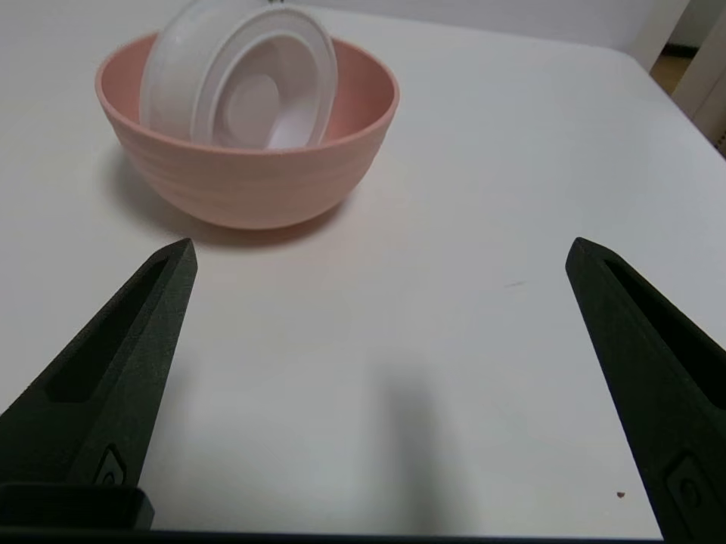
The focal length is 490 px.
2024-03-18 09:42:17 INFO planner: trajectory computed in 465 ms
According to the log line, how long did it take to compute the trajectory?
Computing the trajectory took 465 ms.
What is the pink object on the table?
It is a bowl.
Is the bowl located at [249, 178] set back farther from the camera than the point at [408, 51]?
No.
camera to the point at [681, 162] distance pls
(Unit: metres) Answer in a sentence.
The point at [681, 162] sits about 0.402 m away.
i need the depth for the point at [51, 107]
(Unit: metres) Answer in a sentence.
It's 0.341 m away.
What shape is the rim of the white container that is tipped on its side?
Its rim is round.
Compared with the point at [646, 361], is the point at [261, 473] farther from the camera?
Yes.
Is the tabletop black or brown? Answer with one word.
White
